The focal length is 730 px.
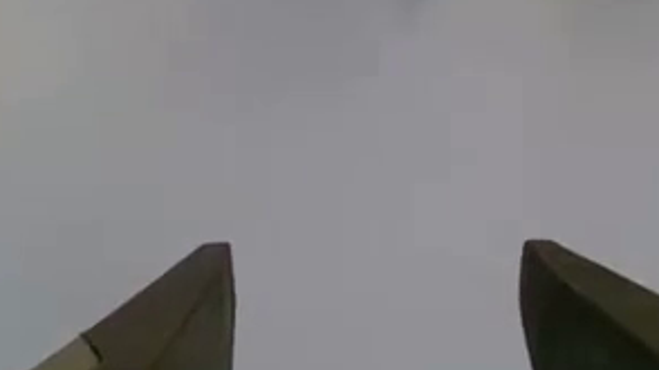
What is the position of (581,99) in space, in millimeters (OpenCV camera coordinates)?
(121, -41, 354)

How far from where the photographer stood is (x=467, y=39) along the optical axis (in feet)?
1.173

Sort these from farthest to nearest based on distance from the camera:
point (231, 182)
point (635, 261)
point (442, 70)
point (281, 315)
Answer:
1. point (442, 70)
2. point (635, 261)
3. point (231, 182)
4. point (281, 315)

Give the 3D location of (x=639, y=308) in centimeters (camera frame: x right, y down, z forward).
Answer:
(3.5, 1.4, 8.3)

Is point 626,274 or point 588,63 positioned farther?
point 588,63

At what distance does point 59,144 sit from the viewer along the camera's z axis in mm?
265

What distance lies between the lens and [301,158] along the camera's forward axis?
29.0cm

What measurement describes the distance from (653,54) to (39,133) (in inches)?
12.16

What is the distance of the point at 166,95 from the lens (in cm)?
29.0

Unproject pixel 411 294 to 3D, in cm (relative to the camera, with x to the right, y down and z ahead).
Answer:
(2.9, 3.9, 26.8)

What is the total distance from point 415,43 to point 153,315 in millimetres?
284

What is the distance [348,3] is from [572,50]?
11.9 cm

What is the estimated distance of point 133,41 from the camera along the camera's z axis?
301mm

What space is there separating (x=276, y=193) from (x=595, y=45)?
0.204 m

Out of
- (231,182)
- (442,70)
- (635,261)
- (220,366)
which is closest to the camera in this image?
(220,366)

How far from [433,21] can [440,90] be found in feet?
0.152

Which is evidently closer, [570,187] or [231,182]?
[231,182]

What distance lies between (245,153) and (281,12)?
85 mm

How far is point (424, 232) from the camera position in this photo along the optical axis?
0.285 meters

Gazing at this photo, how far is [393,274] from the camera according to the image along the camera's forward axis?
10.66 inches

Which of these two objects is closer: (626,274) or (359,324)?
(359,324)

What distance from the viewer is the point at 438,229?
28.7 centimetres

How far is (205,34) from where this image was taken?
1.031 ft
